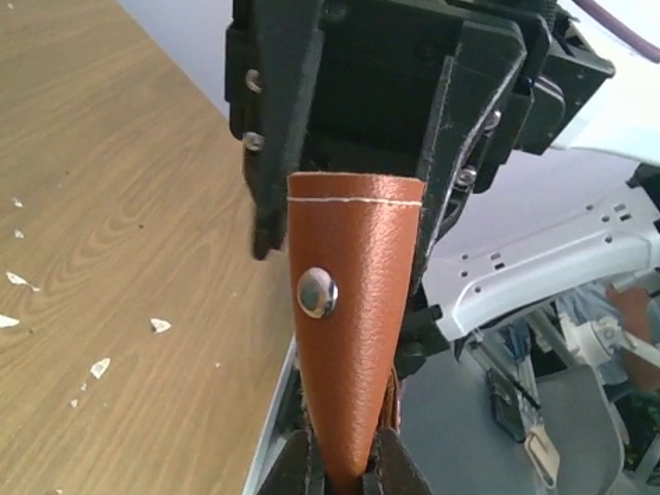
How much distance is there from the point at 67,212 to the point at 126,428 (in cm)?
17.2

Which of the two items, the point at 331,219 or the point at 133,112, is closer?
the point at 331,219

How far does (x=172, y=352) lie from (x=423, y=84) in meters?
0.328

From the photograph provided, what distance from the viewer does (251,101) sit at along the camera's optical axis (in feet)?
0.601

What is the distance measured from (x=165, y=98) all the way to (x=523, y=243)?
409 millimetres

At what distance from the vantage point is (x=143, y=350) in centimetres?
40.8

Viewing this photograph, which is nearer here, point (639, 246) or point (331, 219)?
point (331, 219)

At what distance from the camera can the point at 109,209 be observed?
45.8 cm

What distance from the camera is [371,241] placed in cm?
7.3

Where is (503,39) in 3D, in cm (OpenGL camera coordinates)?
(4.7, 5.7, -14.9)

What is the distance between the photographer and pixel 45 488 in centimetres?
30.6

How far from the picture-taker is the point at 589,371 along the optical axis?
104.6cm

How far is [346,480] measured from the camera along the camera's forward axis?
0.076 meters

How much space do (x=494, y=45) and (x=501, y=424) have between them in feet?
2.615

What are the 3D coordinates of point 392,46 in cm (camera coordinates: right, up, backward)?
(1.9, 5.9, -16.4)

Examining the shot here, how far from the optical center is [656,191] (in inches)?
16.72

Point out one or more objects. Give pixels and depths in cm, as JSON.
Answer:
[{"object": "card holder", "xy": [352, 331], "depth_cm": 7.2}]

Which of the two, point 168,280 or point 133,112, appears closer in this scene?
point 168,280
